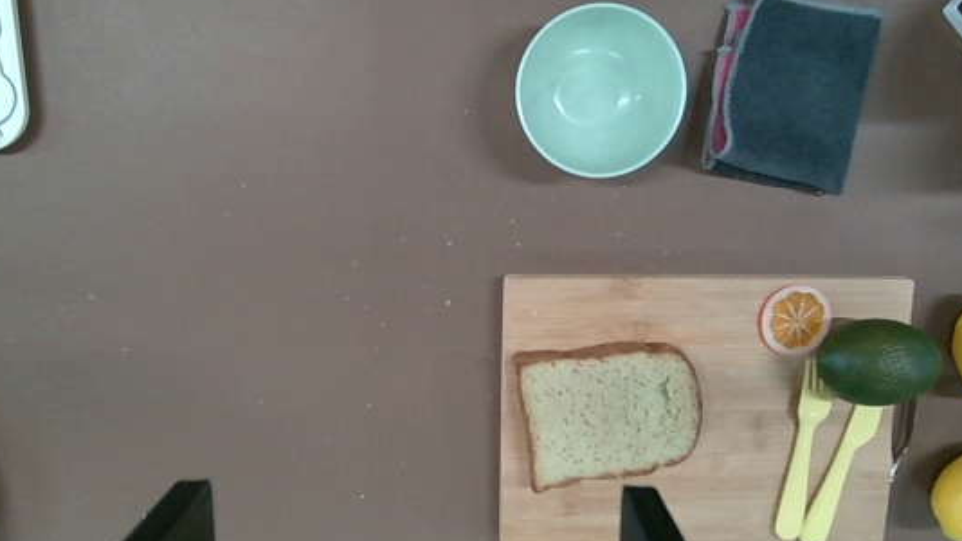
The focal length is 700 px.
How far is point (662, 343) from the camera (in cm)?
55.8
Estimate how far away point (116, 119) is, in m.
0.537
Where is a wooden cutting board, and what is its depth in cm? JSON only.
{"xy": [723, 493], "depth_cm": 58.2}
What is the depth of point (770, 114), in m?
0.518
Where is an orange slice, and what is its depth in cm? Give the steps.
Location: (795, 318)
Edge pixels: (759, 320), (831, 320)
Span in pixels = 831 − 759 = 72 px
True span ≈ 5.8 cm
Distance from the camera = focal length × true span ÷ span in pixels = 700 × 5.8 ÷ 72 = 56.4 cm
